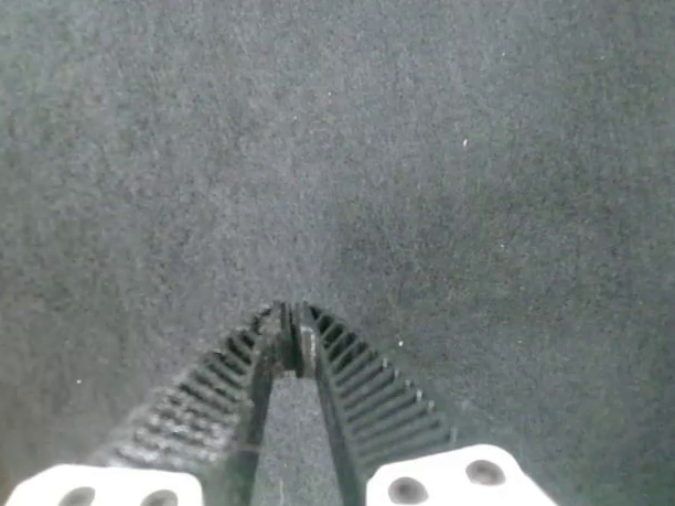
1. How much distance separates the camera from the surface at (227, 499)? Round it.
8 centimetres
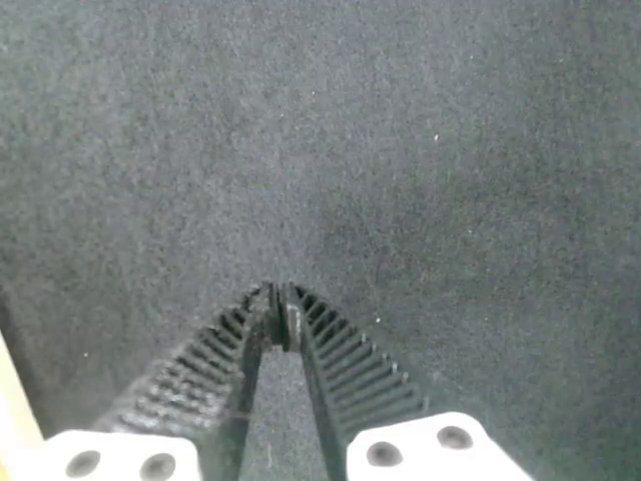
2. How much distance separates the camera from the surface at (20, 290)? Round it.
15 centimetres
